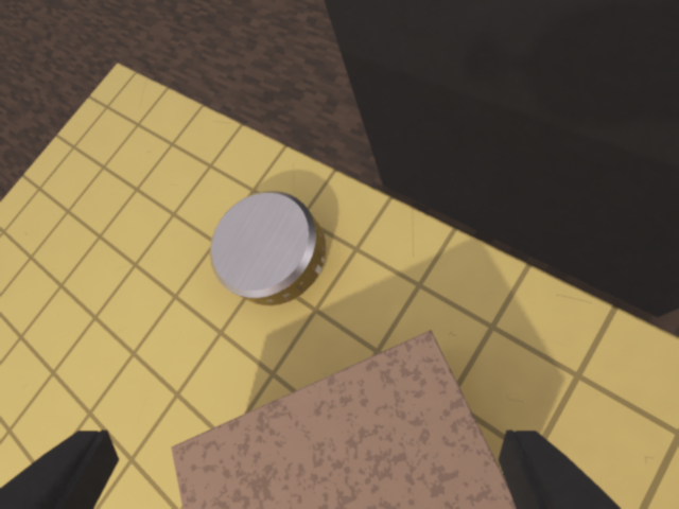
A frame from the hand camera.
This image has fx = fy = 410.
Question: Follow the gripper's pointing line: does it get within 40 mm of the can at <267, 248>?
A: No
B: Yes
Answer: A

Question: Is the surface at <438, 425> right of the gripper or left of it?
A: right
B: left
Answer: A

Question: Measure how far the box at <351, 444> sits above or below the gripper's centerline in the wrist view.
A: 76 mm down
B: 76 mm up
Answer: A

Question: left/right + up/down from the tool axis to the surface at <655, 459>
A: 185 mm to the right / 110 mm up
B: 185 mm to the left / 110 mm down
C: 185 mm to the right / 110 mm down
D: 185 mm to the left / 110 mm up
Answer: C

Question: whats the distance to the surface at <193, 255> from the gripper fingers
A: 729 mm
B: 273 mm
C: 446 mm
D: 1192 mm
Answer: B

Question: How much approach distance remains between the fingertips and the can at <267, 248>?
A: 112 mm
B: 188 mm
C: 314 mm
D: 67 mm
Answer: B

Question: From where this photo was taken, how far away is the box at <351, 444>?
A: 719 mm
B: 197 mm
C: 104 mm
D: 377 mm
Answer: B

